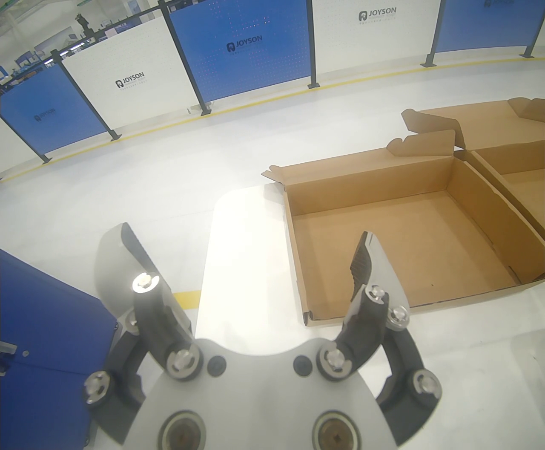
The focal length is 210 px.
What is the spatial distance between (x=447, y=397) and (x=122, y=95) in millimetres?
3716

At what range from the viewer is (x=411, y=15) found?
6.537 ft

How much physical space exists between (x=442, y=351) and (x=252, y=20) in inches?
118.36

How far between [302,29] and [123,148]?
2.636m

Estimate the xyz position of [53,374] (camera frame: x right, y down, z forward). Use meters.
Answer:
(-0.842, 0.593, 0.718)

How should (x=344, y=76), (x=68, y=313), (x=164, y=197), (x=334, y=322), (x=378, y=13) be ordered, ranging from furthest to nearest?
(x=344, y=76) → (x=378, y=13) → (x=164, y=197) → (x=68, y=313) → (x=334, y=322)

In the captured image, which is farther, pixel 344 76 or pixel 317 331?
pixel 344 76

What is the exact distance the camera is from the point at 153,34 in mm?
2108

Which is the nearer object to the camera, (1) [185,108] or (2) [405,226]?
(2) [405,226]

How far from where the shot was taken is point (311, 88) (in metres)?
2.646

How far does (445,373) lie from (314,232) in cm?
25.4

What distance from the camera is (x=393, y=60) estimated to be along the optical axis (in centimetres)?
244.2

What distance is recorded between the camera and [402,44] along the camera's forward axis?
88.32 inches

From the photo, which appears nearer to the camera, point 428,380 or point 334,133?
point 428,380

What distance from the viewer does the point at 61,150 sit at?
124.33 inches

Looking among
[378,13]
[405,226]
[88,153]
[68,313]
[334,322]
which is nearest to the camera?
[334,322]

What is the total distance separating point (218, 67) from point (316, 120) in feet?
4.722

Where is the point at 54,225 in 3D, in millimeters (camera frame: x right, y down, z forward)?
(-2047, 1, 1863)

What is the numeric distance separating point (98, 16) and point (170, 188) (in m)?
2.517

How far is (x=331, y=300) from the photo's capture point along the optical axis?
0.295m

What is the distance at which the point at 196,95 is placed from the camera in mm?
2680

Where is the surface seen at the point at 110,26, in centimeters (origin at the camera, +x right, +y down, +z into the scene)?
(-176.0, -227.1, 206.5)

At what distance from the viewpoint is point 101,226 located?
1.707 m
